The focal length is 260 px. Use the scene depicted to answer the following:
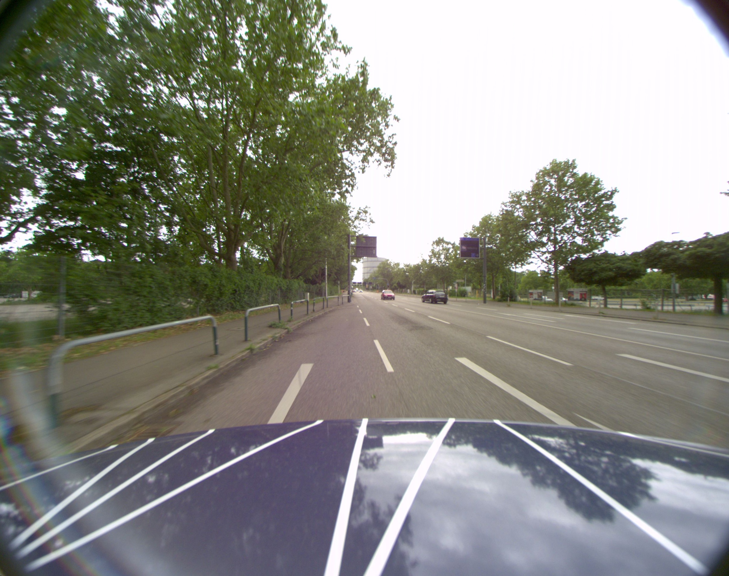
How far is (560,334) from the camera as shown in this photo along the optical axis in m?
8.44

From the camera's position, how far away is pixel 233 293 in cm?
1386

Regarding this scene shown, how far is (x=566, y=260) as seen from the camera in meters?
23.5

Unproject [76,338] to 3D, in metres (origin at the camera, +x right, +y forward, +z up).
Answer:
(-7.53, 6.66, -1.24)

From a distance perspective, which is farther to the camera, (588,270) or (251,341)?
(588,270)

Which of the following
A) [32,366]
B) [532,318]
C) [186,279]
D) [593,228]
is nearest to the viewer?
[32,366]

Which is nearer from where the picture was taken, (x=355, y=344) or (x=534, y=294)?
(x=355, y=344)

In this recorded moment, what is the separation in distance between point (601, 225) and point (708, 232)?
6098 mm

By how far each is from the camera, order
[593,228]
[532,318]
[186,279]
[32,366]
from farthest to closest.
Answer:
[593,228] → [532,318] → [186,279] → [32,366]

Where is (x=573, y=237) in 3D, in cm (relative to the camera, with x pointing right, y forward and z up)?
(2208, 2719, 569)

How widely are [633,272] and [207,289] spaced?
27967mm

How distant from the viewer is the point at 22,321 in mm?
5423

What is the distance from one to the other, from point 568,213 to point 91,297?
30246 millimetres

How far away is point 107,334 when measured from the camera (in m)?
7.07

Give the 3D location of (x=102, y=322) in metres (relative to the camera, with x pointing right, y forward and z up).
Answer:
(-7.07, 6.88, -0.84)

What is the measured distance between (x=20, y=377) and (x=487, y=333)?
36.4 ft

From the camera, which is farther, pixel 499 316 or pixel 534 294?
pixel 534 294

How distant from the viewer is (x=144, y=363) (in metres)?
5.46

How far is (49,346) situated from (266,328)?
18.0 ft

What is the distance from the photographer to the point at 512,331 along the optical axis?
9042 millimetres

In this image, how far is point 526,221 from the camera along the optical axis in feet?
74.5

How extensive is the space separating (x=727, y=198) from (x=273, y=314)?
871 inches

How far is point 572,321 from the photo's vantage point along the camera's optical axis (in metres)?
12.2
